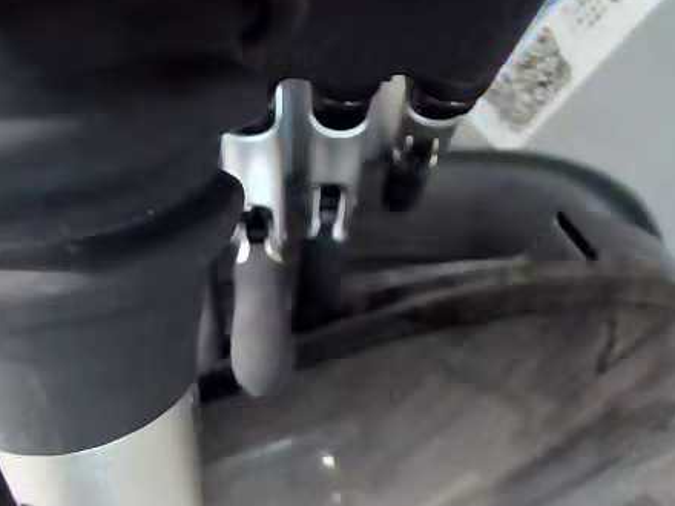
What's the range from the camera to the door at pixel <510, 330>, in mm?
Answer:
163 millimeters
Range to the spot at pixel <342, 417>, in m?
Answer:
0.164 meters
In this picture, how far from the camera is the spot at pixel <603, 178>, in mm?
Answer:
172 millimeters
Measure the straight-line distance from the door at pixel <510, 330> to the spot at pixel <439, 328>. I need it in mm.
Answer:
31 millimeters
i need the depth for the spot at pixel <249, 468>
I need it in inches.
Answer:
6.6 inches
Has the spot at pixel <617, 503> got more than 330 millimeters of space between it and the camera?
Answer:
yes
